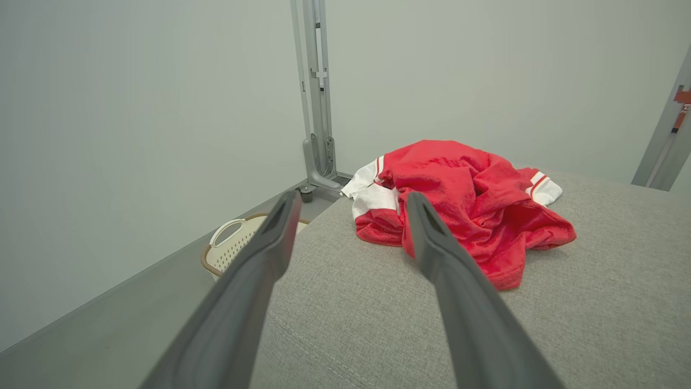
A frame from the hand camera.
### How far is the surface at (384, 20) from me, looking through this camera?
82.6 cm

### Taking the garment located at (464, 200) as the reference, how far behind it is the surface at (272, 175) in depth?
70.0 cm

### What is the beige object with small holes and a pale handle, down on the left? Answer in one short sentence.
It looks like a laundry basket.

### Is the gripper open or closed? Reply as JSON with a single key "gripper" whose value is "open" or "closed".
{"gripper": "open"}

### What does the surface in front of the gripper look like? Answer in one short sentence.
It is a flat surface covered in speckled grey material.

